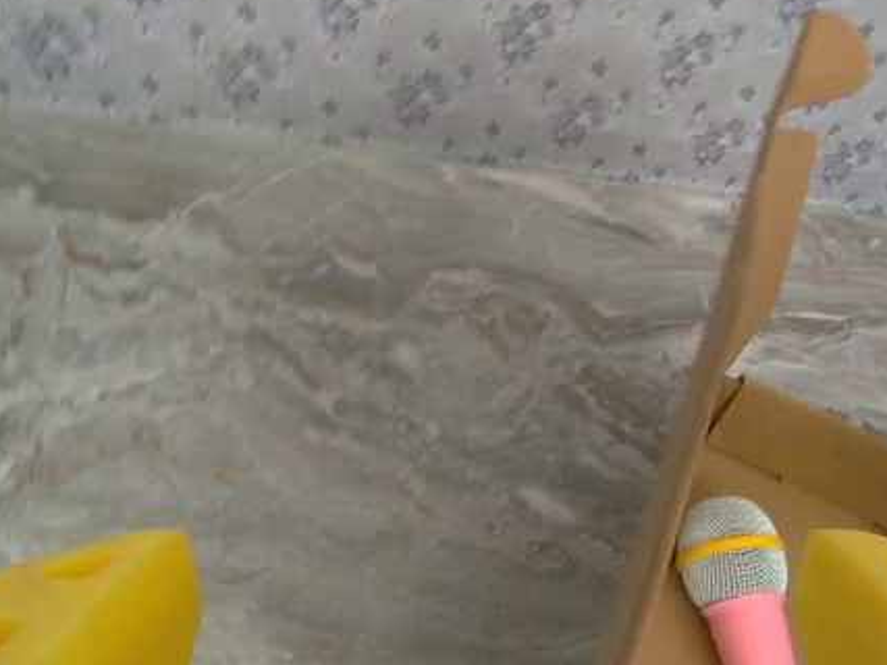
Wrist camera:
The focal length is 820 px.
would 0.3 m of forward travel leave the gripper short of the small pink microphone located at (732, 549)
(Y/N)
N

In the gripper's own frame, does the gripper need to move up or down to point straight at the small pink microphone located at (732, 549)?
Move down.

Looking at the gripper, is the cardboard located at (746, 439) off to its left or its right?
Easy: right.

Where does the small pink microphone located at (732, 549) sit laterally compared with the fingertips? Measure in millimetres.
Around 111 mm to the right.

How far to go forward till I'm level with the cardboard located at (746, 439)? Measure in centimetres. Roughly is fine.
Approx. 30 cm.

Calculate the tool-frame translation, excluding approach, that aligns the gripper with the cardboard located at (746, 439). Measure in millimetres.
You'd move 142 mm to the right and 212 mm down.

